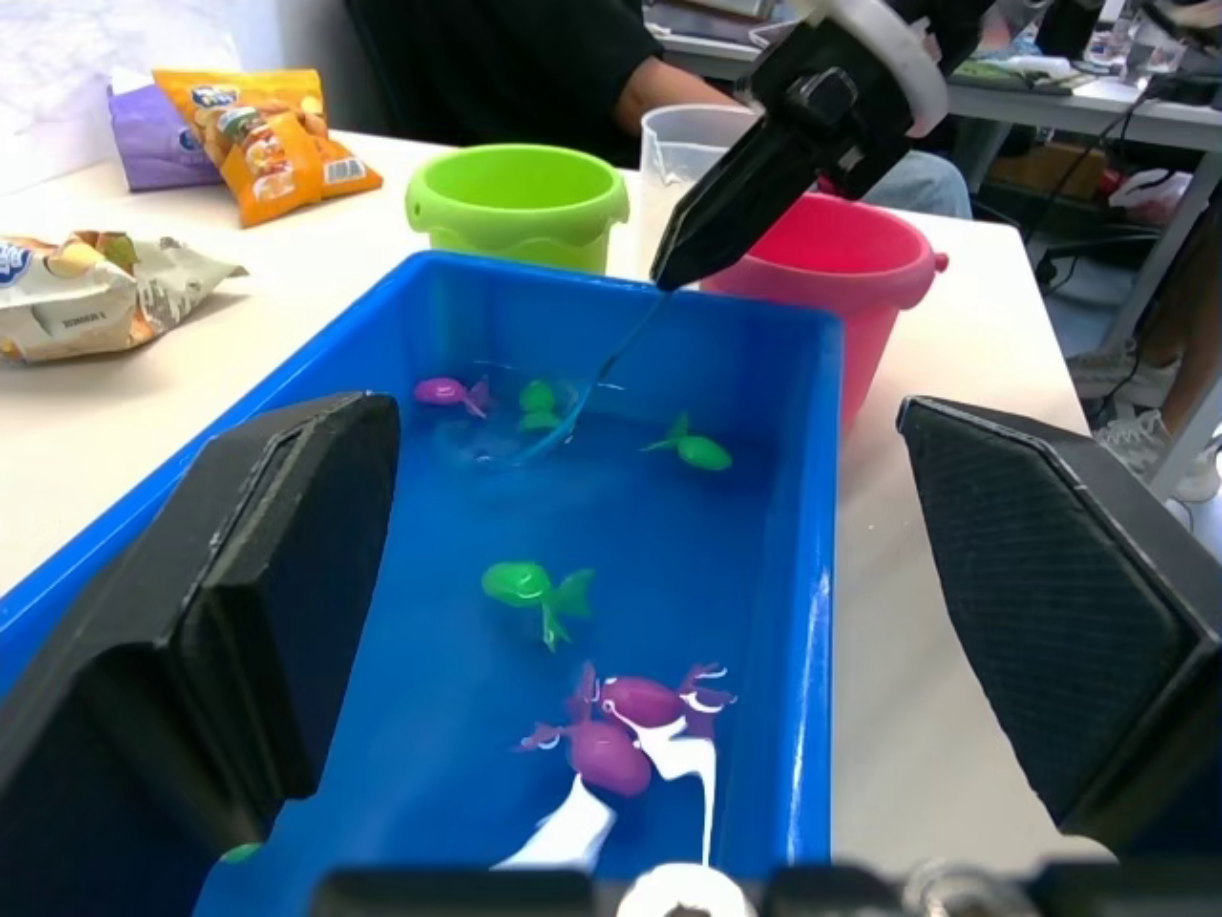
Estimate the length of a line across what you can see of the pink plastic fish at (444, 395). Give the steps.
Physical size: about 3.3 cm
Endpoints: (414, 394), (487, 398)
Size in the image = sqrt((487 - 414)^2 + (398 - 394)^2) = 73 px
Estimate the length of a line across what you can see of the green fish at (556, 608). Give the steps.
Physical size: about 3.1 cm
Endpoints: (498, 601), (589, 612)
Size in the image = sqrt((589 - 498)^2 + (612 - 601)^2) = 92 px
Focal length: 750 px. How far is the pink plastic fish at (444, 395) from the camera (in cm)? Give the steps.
Depth = focal length * physical size / size in the image = 750 * 3.3 / 73 = 33.9 cm
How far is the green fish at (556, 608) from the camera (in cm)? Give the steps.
Depth = focal length * physical size / size in the image = 750 * 3.1 / 92 = 25.3 cm
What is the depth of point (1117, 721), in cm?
6.0
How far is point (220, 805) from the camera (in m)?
0.06
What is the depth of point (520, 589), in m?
0.25
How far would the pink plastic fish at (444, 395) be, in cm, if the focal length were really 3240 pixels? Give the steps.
Depth = focal length * physical size / size in the image = 3240 * 3.3 / 73 = 146.5 cm
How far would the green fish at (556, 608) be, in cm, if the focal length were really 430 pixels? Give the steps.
Depth = focal length * physical size / size in the image = 430 * 3.1 / 92 = 14.5 cm
